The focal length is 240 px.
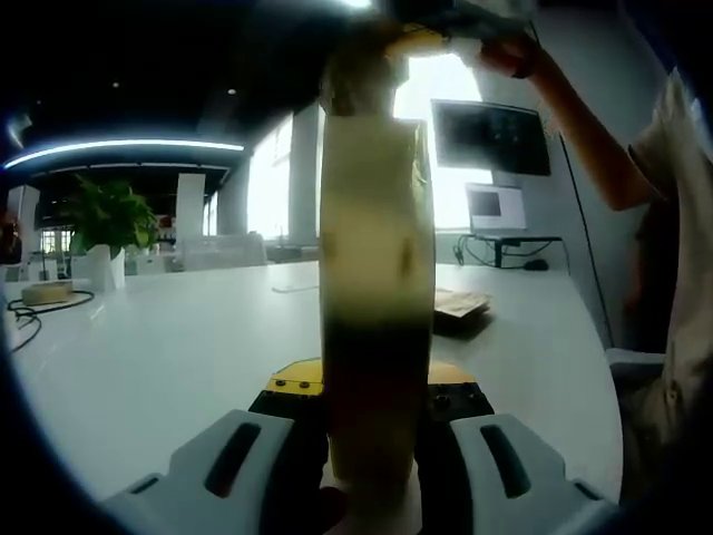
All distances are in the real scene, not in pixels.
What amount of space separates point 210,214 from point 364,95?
6.417 meters

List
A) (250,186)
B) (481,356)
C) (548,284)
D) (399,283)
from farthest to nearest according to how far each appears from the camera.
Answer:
(250,186), (548,284), (481,356), (399,283)

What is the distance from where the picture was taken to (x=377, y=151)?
6.9cm

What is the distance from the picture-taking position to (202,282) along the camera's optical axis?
61.0cm

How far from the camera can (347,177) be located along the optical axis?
68 millimetres

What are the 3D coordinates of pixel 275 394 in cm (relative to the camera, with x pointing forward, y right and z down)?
(7.3, -3.3, 4.9)

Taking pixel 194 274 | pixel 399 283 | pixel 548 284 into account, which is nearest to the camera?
pixel 399 283

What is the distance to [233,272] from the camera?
2.783 ft

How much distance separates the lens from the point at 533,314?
0.972 feet

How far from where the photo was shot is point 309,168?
2.566 m

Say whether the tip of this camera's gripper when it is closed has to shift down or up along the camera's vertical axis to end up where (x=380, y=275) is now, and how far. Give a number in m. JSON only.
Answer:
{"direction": "up", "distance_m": 0.046}

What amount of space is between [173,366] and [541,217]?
1.378m

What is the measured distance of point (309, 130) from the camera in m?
2.617

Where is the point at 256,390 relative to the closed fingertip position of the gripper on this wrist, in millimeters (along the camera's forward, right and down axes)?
(29, -82, 53)

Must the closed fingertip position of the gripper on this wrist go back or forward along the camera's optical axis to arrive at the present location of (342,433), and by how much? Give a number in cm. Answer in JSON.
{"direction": "back", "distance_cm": 5.6}

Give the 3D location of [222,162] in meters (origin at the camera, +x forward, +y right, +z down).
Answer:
(4.205, -3.102, -2.160)

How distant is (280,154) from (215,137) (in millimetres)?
1532

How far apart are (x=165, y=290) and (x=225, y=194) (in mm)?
5440

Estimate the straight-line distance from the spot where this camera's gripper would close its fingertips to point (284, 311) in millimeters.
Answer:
285

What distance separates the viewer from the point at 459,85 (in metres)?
1.319

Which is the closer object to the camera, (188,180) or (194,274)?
(194,274)

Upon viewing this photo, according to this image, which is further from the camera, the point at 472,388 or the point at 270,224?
the point at 270,224

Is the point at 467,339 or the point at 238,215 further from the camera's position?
the point at 238,215

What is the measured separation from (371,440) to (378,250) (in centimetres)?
6.9

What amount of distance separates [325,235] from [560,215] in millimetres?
1314

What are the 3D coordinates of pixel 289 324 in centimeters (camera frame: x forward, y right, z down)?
(31.4, -10.5, 9.1)

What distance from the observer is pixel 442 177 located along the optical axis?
1482mm
